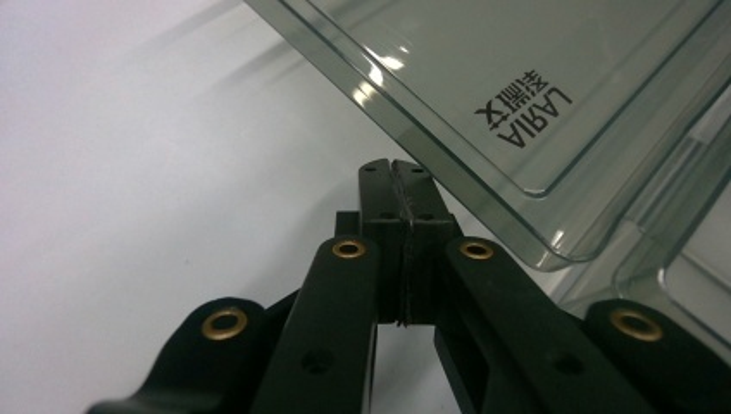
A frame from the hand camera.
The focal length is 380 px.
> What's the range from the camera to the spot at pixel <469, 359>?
7.0 centimeters
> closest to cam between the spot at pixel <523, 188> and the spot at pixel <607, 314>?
The spot at pixel <607, 314>
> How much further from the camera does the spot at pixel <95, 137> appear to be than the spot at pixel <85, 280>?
2.1 centimeters
